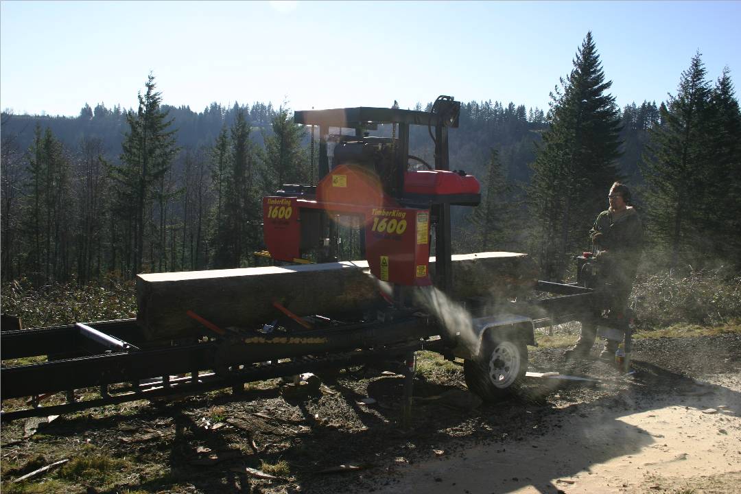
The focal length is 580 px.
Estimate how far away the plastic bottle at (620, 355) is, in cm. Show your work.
Edge pixels: (622, 343), (619, 366)
Actual span ≈ 31.5 cm
Span in pixels = √((622 − 619)² + (366 − 343)²) = 23 px
Distance from the camera = focal length × actual span / span in pixels = 580 × 31.5 / 23 = 794.3 cm
